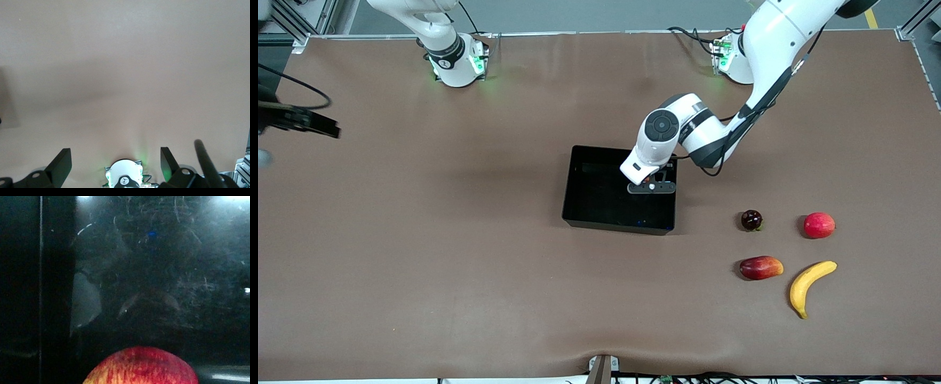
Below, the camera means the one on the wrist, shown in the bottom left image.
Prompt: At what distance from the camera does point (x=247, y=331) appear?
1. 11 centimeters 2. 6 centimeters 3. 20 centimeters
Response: 3

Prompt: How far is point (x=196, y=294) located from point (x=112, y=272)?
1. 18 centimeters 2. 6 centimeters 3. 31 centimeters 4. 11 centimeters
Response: 2

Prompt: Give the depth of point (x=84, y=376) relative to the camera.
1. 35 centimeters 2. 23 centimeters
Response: 2

